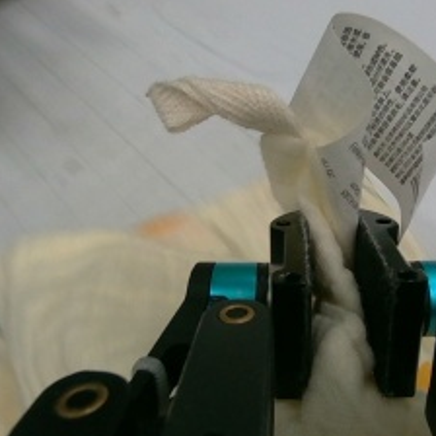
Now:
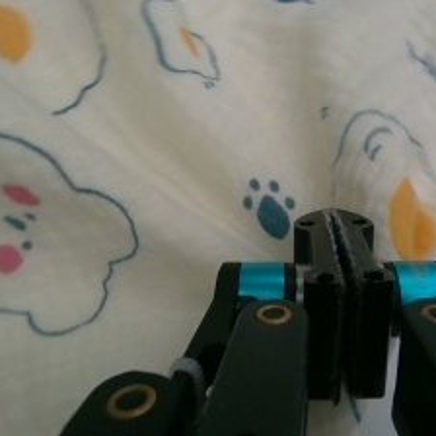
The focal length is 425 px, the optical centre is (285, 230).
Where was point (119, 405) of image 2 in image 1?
on the gripper
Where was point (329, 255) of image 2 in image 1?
on the gripper
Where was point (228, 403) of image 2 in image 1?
on the gripper
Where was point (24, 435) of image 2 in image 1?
out of view
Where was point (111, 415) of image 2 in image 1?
on the gripper
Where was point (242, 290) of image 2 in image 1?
on the gripper
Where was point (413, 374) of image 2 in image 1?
on the gripper
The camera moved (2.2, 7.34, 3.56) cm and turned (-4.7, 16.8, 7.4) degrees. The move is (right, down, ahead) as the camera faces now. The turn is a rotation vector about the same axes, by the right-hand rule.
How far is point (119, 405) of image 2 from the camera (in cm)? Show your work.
Same point in image 1: it moves with the camera, so can't triangulate
Depth ≈ 5.4 cm
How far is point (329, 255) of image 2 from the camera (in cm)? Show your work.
Same point in image 1: it moves with the camera, so can't triangulate
Depth ≈ 8.7 cm
